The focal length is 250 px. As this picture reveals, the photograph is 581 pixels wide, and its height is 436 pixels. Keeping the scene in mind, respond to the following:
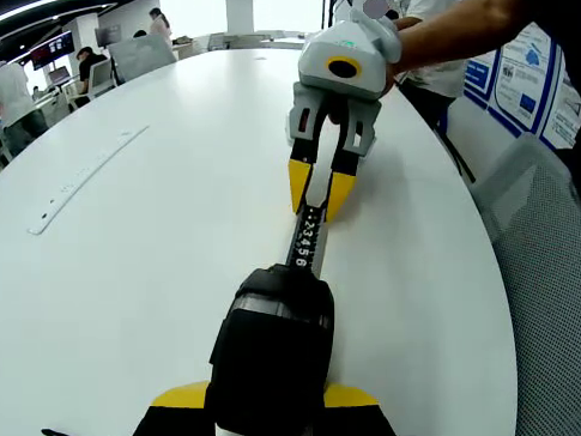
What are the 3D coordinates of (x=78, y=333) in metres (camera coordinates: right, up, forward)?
(-0.180, -0.089, 0.142)

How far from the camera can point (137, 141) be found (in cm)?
37.8

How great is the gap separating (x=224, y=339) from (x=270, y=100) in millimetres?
539

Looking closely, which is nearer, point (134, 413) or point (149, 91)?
point (134, 413)

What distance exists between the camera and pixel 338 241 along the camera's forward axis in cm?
23.1

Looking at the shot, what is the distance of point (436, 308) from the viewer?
0.608 ft

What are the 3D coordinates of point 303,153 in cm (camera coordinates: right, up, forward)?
(1.2, 6.0, 23.2)

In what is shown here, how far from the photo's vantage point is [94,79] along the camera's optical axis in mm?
2070

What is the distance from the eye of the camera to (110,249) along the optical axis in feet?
0.683

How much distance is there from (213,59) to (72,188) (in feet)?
3.657

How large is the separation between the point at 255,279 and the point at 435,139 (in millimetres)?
523

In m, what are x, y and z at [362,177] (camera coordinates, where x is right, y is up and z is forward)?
(0.091, 0.053, 0.312)

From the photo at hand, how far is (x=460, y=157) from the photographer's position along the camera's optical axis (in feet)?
6.866

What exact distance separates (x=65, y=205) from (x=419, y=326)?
449 millimetres

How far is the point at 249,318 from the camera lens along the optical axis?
8.0 cm

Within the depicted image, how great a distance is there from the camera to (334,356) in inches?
6.11

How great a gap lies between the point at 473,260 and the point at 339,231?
16.2 centimetres

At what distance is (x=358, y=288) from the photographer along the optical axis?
19.7 cm

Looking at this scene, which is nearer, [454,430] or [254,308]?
[254,308]

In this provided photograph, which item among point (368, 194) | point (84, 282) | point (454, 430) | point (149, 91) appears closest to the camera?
point (454, 430)

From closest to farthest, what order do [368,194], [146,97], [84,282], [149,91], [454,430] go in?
[454,430]
[84,282]
[368,194]
[146,97]
[149,91]

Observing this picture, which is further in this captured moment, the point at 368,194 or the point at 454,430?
the point at 368,194

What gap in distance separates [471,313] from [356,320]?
0.122 metres
